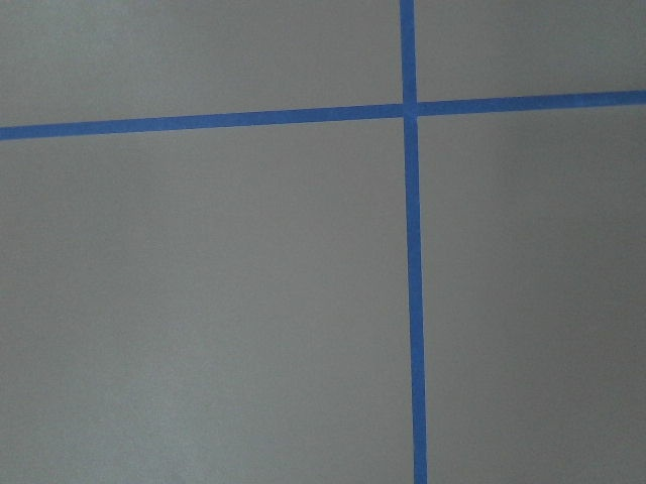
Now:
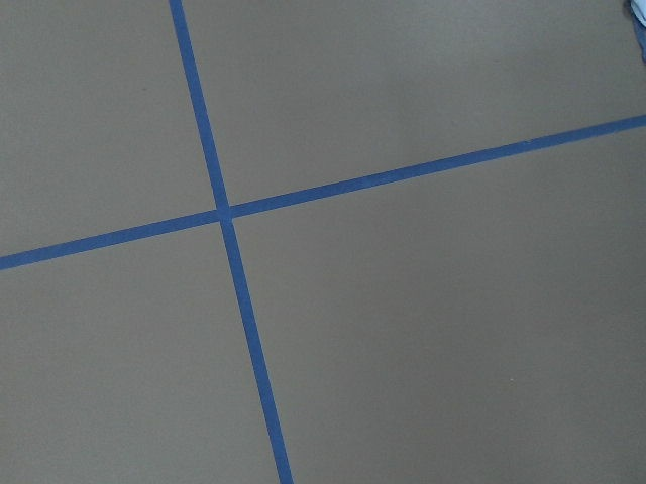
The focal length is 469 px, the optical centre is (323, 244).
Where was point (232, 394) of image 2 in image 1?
[380, 302]
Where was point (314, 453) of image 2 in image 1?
[452, 381]
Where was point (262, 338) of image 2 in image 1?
[423, 252]
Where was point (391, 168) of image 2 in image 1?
[613, 90]
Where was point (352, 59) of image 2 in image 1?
out of view
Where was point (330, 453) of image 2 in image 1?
[469, 385]
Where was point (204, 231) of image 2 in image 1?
[383, 125]
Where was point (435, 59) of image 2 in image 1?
out of view
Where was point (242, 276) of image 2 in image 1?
[416, 182]
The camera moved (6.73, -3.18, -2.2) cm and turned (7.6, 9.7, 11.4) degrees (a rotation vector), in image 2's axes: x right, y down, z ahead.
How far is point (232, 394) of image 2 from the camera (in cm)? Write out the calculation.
Match in image 1: (380, 302)
Lens distortion: small
Corrected for the turn = (380, 302) rotated by (-7.6, -9.7, -11.4) degrees = (318, 361)
Parallax in x = 318 − 232 = 86 px
Pixels from centre = 318 − 323 = -5 px
Depth = (focal length × move right − pixels from centre × move ahead) ÷ parallax = (469 × 6.73 − (-5) × (-2.2)) ÷ 86 = (3156.37 − 11) ÷ 86 = 3145.37 ÷ 86 = 36.6 cm
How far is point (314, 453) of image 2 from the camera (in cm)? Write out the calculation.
Match in image 1: (452, 381)
Lens distortion: small
Corrected for the turn = (452, 381) rotated by (-7.6, -9.7, -11.4) degrees = (404, 424)
Parallax in x = 404 − 314 = 90 px
Pixels from centre = 404 − 323 = 81 px
Depth = (focal length × move right − pixels from centre × move ahead) ÷ parallax = (469 × 6.73 − 81 × (-2.2)) ÷ 90 = (3156.37 − (-178.2)) ÷ 90 = 3334.57 ÷ 90 = 37.1 cm
